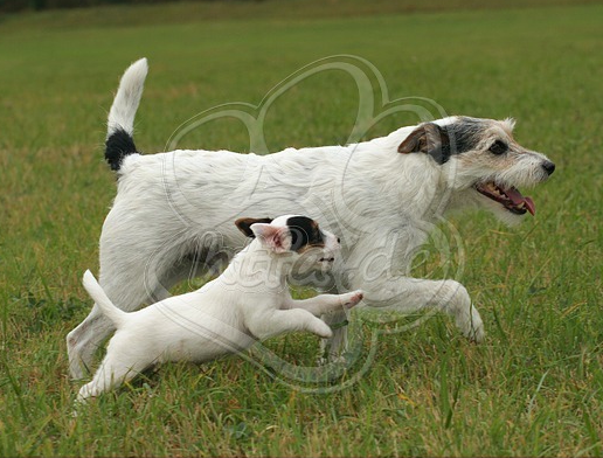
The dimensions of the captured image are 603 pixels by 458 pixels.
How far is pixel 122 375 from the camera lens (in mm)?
4455

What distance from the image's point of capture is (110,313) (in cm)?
452

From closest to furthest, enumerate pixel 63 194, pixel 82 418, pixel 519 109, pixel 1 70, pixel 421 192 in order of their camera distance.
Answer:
pixel 82 418
pixel 421 192
pixel 63 194
pixel 519 109
pixel 1 70

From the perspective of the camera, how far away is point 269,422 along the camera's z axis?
14.2ft

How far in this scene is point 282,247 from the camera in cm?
454

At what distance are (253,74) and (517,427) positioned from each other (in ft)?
62.2

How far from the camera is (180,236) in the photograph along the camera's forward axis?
508 cm

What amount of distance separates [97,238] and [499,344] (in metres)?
3.69

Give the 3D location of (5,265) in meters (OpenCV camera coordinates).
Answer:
(-2.16, 0.27, 6.87)

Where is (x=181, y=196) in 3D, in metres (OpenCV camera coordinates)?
(-0.64, -0.17, 5.04)

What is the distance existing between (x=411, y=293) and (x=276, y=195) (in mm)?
895

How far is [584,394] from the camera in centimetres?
445

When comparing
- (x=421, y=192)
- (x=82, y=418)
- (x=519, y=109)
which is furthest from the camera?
(x=519, y=109)

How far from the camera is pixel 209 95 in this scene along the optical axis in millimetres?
18399

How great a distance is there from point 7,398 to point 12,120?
39.6ft

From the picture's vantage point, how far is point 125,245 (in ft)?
16.5

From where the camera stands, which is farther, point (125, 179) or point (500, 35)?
point (500, 35)

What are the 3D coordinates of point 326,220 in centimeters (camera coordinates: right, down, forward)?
(14, -5, 507)

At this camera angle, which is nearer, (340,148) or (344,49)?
(340,148)

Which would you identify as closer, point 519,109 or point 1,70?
point 519,109

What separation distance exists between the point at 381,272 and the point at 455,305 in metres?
0.42

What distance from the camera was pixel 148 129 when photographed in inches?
547

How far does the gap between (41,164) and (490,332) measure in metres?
7.47
